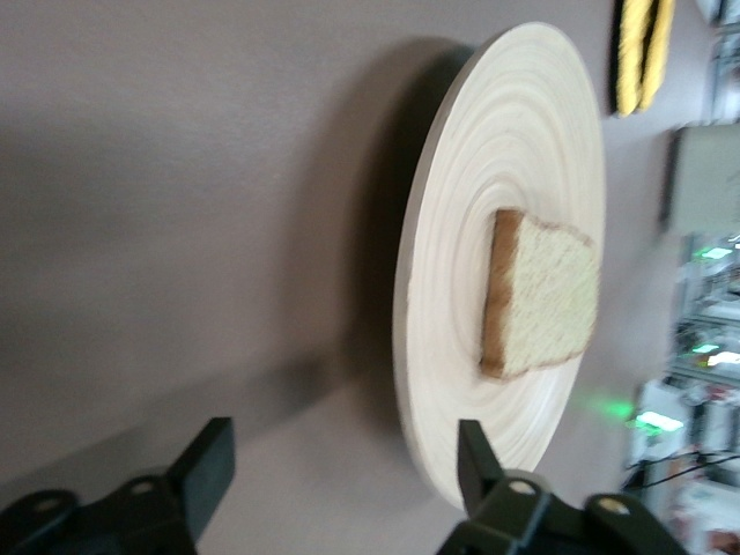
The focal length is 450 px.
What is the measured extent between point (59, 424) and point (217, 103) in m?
0.113

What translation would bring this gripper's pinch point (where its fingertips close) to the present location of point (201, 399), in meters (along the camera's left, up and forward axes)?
(0.053, 0.019, 0.000)

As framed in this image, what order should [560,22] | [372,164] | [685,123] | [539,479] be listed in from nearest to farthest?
[539,479]
[372,164]
[560,22]
[685,123]

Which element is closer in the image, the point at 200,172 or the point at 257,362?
the point at 200,172

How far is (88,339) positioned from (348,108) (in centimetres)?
14.1

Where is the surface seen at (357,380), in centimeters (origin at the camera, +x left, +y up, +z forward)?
(0.8, -5.2, 23.5)

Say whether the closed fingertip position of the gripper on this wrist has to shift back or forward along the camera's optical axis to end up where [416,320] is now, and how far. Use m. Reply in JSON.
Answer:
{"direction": "forward", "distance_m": 0.044}

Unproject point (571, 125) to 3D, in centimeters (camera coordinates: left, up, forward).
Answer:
(-15.4, 12.2, 34.6)

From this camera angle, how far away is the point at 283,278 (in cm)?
18.7

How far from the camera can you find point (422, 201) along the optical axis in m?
0.187

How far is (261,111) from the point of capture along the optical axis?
0.168 metres

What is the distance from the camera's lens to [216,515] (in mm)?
176

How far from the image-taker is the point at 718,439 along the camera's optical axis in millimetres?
1059

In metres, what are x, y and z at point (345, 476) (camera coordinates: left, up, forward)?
(0.015, -0.103, 0.237)

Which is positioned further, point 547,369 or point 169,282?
point 547,369

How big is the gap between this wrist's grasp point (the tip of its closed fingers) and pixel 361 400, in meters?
0.075

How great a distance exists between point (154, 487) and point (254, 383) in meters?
0.074

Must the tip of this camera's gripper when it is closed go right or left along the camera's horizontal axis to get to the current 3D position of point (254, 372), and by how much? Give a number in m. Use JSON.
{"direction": "left", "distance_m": 0.038}

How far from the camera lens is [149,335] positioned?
146 millimetres

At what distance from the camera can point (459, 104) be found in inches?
8.13

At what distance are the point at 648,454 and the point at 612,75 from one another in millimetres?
1037

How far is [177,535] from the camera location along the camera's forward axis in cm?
8.5

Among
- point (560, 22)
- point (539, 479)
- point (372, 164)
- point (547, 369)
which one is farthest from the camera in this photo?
point (560, 22)

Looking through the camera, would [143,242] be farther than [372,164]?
No

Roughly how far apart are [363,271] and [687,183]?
107.8 centimetres

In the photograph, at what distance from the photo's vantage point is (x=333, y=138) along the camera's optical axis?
19.9cm

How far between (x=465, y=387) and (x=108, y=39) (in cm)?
25.9
